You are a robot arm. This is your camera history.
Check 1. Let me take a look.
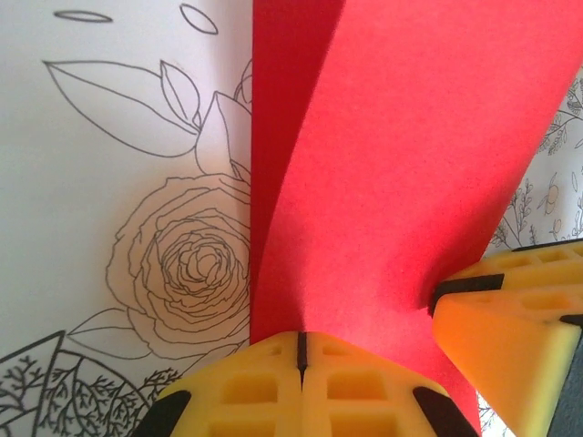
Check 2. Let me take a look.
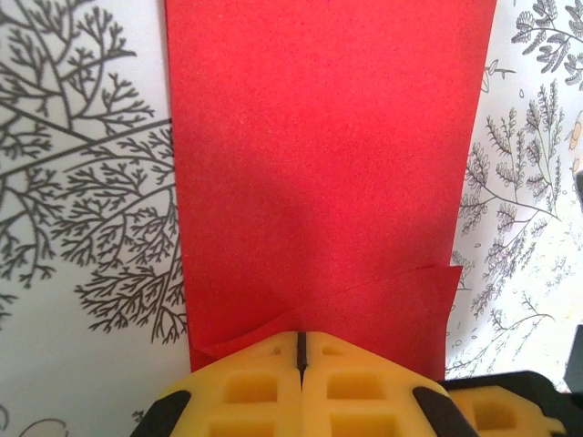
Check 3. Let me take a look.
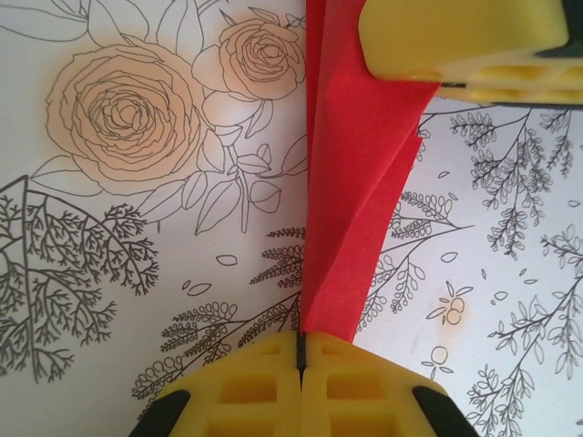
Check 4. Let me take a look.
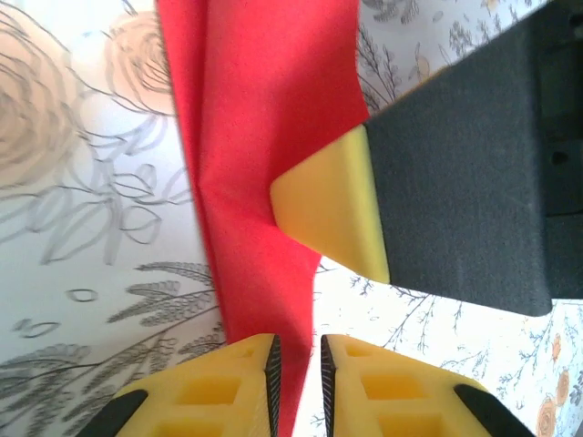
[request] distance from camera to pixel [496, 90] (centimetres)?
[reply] Measured from the camera, pixel [496, 90] is 6.5 cm away.
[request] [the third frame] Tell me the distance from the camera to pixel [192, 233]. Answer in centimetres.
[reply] Judging by eye, pixel [192, 233] is 9.4 cm from the camera.
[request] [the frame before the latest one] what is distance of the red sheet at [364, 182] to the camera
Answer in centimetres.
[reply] The distance from the camera to the red sheet at [364, 182] is 8.1 cm.
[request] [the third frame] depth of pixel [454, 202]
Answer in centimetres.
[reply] The distance from the camera to pixel [454, 202] is 11.8 cm.
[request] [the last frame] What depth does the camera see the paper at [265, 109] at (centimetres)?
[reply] Along the camera's viewing axis, the paper at [265, 109] is 10.6 cm out.
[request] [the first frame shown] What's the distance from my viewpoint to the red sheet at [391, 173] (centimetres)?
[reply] The camera is separated from the red sheet at [391, 173] by 9.5 cm.
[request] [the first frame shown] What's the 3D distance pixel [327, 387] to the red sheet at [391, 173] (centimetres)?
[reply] Measured in 3D, the distance from pixel [327, 387] to the red sheet at [391, 173] is 5.6 cm.
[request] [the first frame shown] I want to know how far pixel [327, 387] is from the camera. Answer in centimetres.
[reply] The z-distance from the camera to pixel [327, 387] is 6.5 cm.
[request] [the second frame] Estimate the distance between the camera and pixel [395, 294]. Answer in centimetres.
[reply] The picture puts pixel [395, 294] at a depth of 11.6 cm.
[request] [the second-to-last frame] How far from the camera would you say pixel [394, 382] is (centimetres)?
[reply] The camera is separated from pixel [394, 382] by 6.4 cm.
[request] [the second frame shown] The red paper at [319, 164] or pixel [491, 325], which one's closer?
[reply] Of the red paper at [319, 164] and pixel [491, 325], the one nearer the lens is the red paper at [319, 164].
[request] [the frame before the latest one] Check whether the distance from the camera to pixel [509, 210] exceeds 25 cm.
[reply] No.
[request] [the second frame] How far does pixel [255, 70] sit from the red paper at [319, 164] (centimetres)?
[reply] A string stretched from the red paper at [319, 164] to pixel [255, 70] would measure 2.6 cm.
